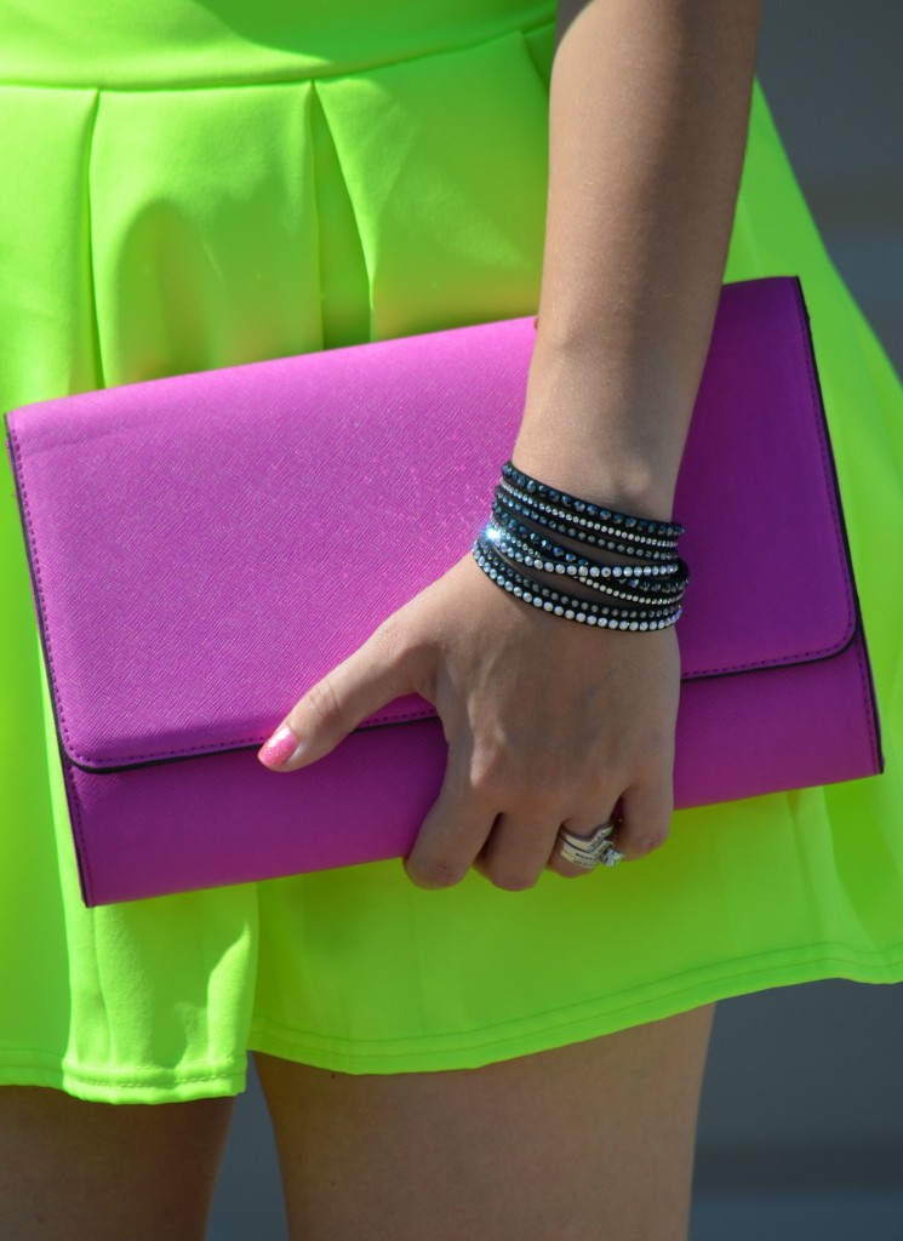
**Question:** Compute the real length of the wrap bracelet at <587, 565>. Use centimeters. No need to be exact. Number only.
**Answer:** 6

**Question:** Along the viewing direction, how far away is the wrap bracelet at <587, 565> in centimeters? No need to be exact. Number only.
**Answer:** 76

